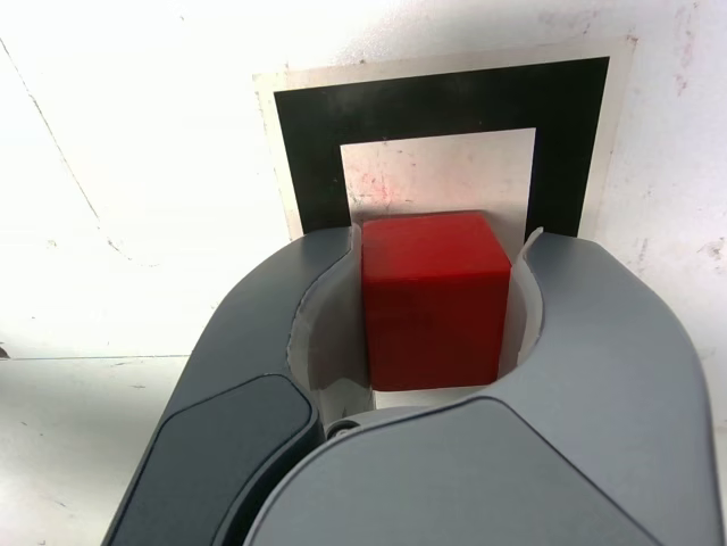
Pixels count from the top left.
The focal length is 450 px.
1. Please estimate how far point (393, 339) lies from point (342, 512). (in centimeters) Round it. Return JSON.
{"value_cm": 7}
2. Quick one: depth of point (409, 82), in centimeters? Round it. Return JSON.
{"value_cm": 13}
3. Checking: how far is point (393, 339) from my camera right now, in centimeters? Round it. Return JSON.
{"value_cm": 12}
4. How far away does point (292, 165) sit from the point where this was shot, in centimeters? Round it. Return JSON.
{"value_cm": 15}
